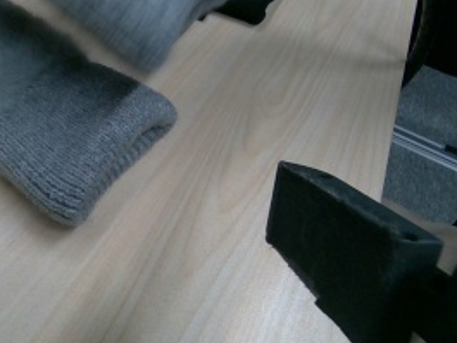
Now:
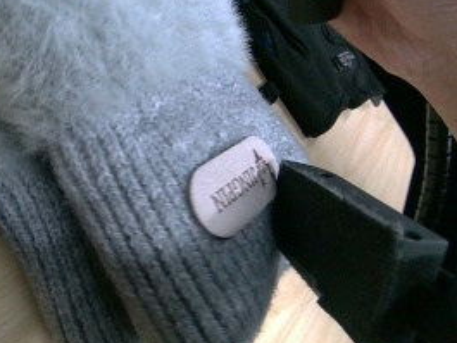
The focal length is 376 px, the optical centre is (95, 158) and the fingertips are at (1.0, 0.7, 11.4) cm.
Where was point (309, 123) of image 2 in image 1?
[245, 14]
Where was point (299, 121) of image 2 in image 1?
[237, 16]
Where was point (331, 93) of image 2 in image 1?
out of view
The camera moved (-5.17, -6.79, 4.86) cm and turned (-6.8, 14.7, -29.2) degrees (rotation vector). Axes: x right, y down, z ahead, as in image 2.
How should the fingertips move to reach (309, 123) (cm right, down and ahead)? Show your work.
In image 1: (245, 14)
Lens distortion: small
Corrected for the turn = (245, 14) rotated by (6.8, -14.7, 29.2) degrees = (207, 43)
Parallax in x = 207 - 309 = -102 px
Pixels from centre = 207 - 95 = 112 px
Depth = (focal length * move right - pixels from centre * move ahead) / parallax = (376 * (-5.17) - 112 * 4.86) / (-102) = (-1943.92 - 544.32) / (-102) = -2488.24 / (-102) = 24.4 cm
Right of the camera ~ 14.1 cm
Down from the camera ~ -2.3 cm
Offset = (right, down, depth) - fingertips = (14.1, -2.3, 24.4) - (1.0, 0.7, 11.4) = (13.1, -3.0, 13.0) cm
If I closed now, would that point be between the fingertips? no
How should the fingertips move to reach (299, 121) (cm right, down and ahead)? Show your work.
In image 1: (237, 16)
Lens distortion: small
Corrected for the turn = (237, 16) rotated by (6.8, -14.7, 29.2) degrees = (200, 40)
Parallax in x = 200 - 299 = -99 px
Pixels from centre = 200 - 95 = 105 px
Depth = (focal length * move right - pixels from centre * move ahead) / parallax = (376 * (-5.17) - 105 * 4.86) / (-99) = (-1943.92 - 510.3) / (-99) = -2454.22 / (-99) = 24.8 cm
Right of the camera = (x - centre x) * depth / focal length = (299 - 95) * 24.8 / 376 = 13.5 cm
Down from the camera = (y - centre y) * depth / focal length = (121 - 158) * 24.8 / 376 = -2.4 cm
Offset = (right, down, depth) - fingertips = (13.5, -2.4, 24.8) - (1.0, 0.7, 11.4) = (12.5, -3.1, 13.4) cm
If I closed now, would that point be between the fingertips? no
